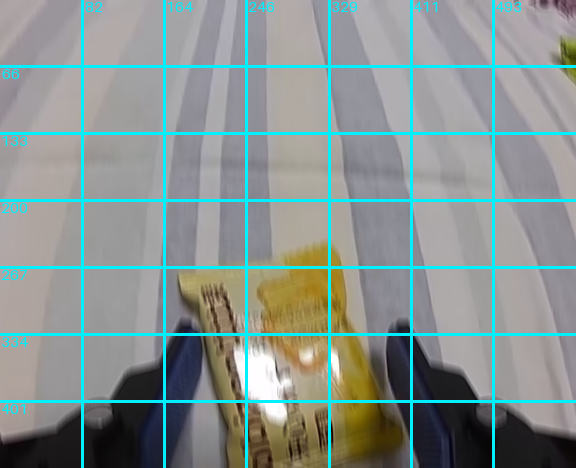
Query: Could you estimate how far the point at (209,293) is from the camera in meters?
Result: 0.132 m
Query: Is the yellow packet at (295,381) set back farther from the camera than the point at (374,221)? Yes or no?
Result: no
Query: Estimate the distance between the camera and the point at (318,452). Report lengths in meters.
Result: 0.113 m
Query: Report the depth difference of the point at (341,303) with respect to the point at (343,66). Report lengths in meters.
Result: -0.083 m
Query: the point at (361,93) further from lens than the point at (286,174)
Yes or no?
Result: yes
